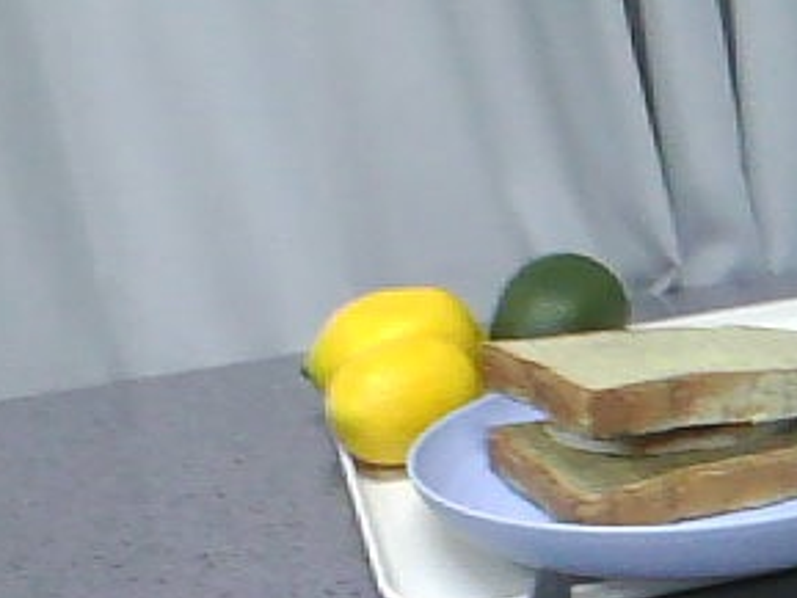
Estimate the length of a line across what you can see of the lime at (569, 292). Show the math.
Physical size: about 6.2 cm
Endpoints: (499, 301), (622, 286)
Size in the image = sqrt((622 - 499)^2 + (301 - 286)^2) = 124 px
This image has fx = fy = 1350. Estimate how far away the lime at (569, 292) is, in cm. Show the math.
Distance from the camera = focal length * physical size / size in the image = 1350 * 6.2 / 124 = 67.5 cm
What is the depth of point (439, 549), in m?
0.542
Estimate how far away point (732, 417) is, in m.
0.491
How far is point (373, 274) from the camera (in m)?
0.795
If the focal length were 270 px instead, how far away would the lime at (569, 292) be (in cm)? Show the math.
Distance from the camera = focal length * physical size / size in the image = 270 * 6.2 / 124 = 13.5 cm
